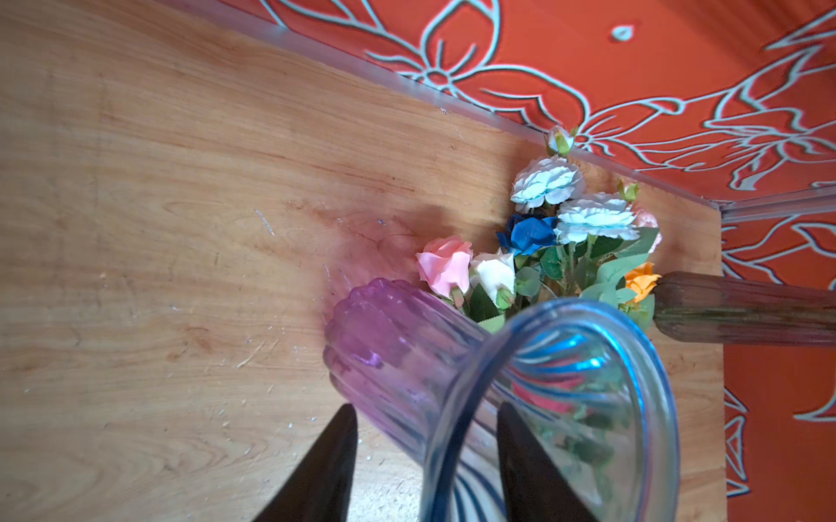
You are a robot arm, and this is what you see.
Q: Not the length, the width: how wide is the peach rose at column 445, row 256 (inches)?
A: 1.9 inches
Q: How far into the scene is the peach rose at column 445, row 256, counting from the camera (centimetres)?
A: 26.9 centimetres
